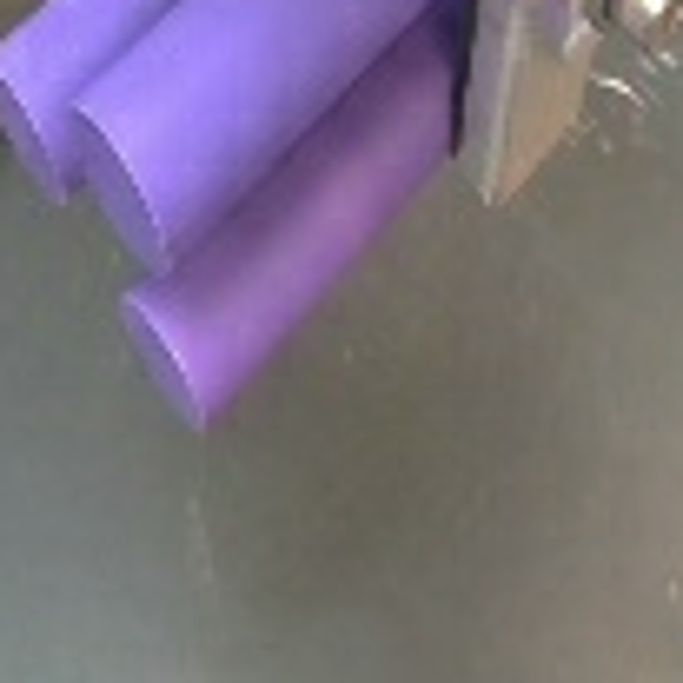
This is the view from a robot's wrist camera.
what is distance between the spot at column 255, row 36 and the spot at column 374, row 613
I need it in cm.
About 12.8 cm, straight-line.

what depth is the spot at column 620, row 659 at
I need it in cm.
That's 21.5 cm.

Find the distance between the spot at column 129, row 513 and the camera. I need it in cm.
That's 22.4 cm.

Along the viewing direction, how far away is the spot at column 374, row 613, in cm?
Depth: 21.7 cm.

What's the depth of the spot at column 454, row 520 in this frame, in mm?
Roughly 226 mm from the viewpoint.

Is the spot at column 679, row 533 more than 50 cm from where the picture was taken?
no

